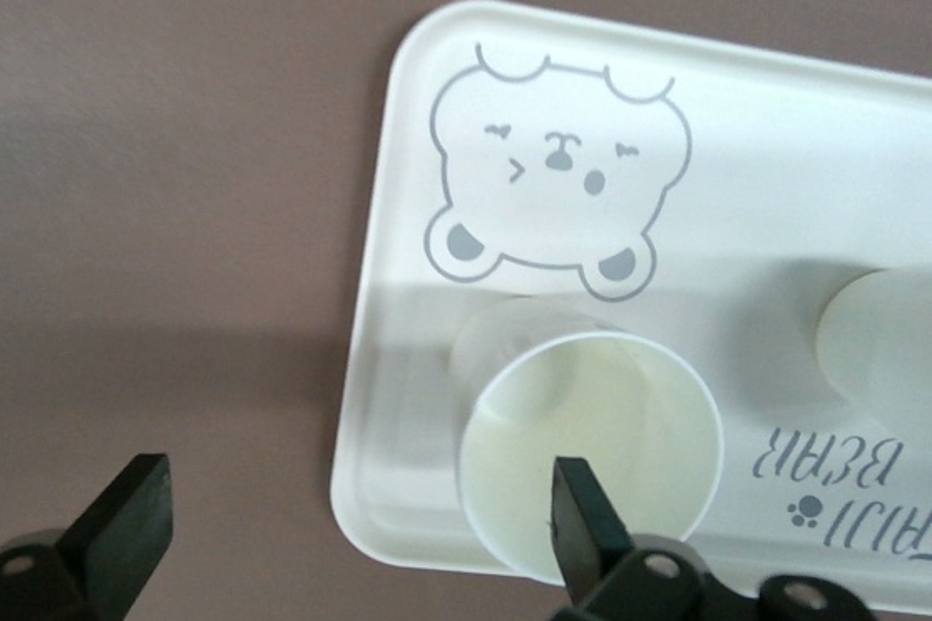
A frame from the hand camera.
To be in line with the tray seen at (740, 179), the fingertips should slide 6 in right.
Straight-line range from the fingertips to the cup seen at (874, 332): 8 in.
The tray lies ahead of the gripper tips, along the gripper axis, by 4 in.
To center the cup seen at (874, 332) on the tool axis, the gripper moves 7 in right and 1 in up.
